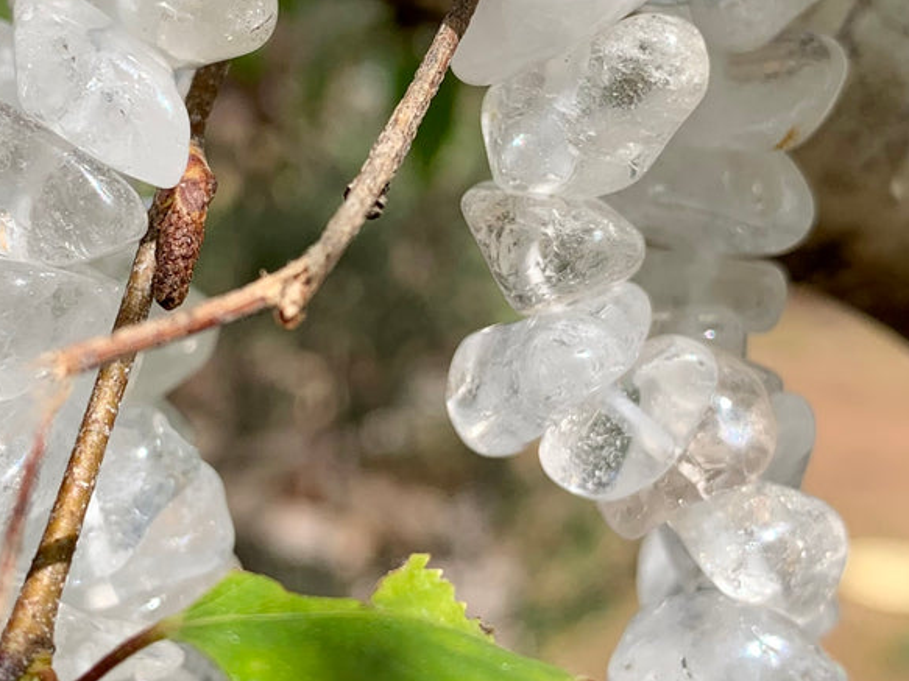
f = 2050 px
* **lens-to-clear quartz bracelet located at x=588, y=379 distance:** 101 millimeters
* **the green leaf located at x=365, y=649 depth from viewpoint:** 99 millimeters
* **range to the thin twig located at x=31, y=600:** 81 millimeters
